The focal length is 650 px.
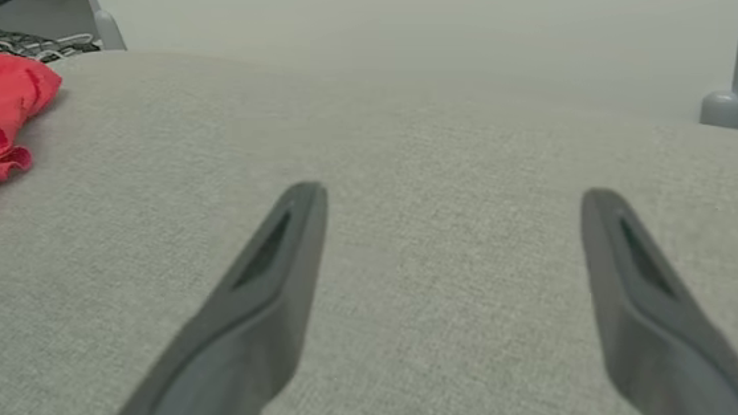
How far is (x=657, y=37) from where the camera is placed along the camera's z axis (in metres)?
0.613

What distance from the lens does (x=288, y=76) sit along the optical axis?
1.700 ft

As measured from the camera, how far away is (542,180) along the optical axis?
334mm

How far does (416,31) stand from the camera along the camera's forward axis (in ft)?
2.574

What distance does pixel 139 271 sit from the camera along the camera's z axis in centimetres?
32.8

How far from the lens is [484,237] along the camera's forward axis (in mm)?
302

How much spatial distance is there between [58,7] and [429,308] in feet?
7.301

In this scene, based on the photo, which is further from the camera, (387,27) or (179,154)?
(387,27)

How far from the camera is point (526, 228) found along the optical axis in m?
0.302

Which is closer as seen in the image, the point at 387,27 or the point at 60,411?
the point at 60,411

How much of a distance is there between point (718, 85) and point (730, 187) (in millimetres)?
357

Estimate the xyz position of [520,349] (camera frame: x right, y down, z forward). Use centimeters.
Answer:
(5.8, 5.4, 24.6)

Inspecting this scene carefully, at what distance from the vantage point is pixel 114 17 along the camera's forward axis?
113.2 cm

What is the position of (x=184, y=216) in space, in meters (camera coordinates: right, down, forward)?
(-0.095, 0.004, 0.359)

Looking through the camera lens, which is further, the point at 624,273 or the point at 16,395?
the point at 16,395

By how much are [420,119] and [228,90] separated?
168mm

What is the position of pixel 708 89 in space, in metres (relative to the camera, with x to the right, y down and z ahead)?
(0.344, -0.120, 0.614)

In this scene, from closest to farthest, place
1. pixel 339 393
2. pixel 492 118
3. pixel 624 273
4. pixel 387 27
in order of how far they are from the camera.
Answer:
pixel 624 273 < pixel 339 393 < pixel 492 118 < pixel 387 27

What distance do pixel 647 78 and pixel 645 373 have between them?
645 mm

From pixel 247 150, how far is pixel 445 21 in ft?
1.383

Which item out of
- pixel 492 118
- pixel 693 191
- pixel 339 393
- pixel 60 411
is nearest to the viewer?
pixel 339 393

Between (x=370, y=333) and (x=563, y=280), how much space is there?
8.4 cm

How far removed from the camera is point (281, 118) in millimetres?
446
